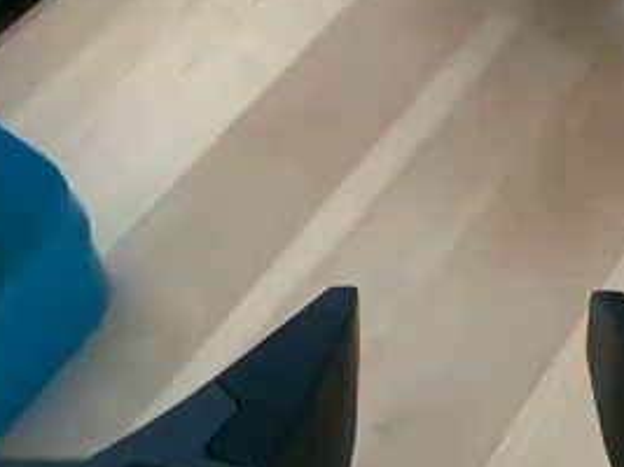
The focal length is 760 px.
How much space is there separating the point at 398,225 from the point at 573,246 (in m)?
0.061

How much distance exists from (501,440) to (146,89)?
179 millimetres

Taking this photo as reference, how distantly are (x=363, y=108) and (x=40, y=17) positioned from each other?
0.134m

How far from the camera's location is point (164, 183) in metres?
0.275

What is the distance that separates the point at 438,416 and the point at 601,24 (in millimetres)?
169

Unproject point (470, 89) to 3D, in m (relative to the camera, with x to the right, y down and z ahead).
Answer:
(0.061, -0.055, 0.282)

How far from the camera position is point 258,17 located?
0.984 feet

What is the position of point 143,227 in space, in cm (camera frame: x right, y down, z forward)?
(-5.7, -0.2, 26.9)

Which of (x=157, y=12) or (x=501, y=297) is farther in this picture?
(x=157, y=12)

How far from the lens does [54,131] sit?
28.6cm

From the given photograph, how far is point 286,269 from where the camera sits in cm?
26.0

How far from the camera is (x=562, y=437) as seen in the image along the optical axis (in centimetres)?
23.3

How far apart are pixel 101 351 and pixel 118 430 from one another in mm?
26

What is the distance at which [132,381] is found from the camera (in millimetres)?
249

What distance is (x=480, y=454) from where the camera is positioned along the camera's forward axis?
9.17 inches

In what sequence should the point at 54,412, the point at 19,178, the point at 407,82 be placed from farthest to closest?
the point at 407,82 → the point at 54,412 → the point at 19,178

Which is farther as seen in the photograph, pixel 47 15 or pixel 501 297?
pixel 47 15

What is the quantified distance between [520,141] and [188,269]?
0.417 feet

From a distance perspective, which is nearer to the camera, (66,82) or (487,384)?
(487,384)

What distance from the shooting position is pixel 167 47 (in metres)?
0.297

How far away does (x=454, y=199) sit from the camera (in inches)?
10.44

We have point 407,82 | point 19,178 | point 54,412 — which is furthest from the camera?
point 407,82

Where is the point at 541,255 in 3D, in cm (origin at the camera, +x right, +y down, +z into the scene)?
(7.9, 0.8, 25.5)
